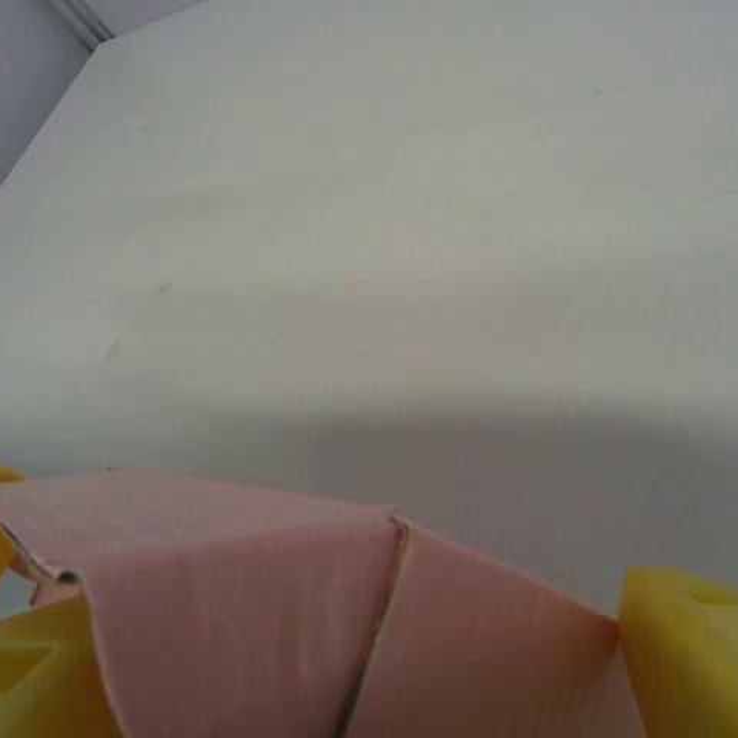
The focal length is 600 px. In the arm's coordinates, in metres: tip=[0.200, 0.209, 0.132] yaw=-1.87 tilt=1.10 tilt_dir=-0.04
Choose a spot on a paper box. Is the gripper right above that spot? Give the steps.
Paper box: pixel (229, 571)
Going straight down, the gripper lands at: (390, 596)
Gap right in the picture ≈ 0.000 m
Gap up in the picture ≈ -0.004 m
Picture right, in the arm's axes = (cos(yaw), sin(yaw)) = (cos(-1.87), sin(-1.87)) = (-0.295, -0.956)
Picture up, in the arm's axes = (-sin(yaw), cos(yaw)) = (0.956, -0.295)
Move = gap right × picture right + gap up × picture up = 0.000 × (-0.295, -0.956) + (-0.004) × (0.956, -0.295) = (-0.004, 0.001) m
New position = tip + move = (0.200, 0.209) + (-0.004, 0.001) = (0.196, 0.210) m
Distance to move = √((-0.004)² + 0.001²) = 0.004 m
Lined up (within 0.02 m)? 0.004 < 0.02, so yes
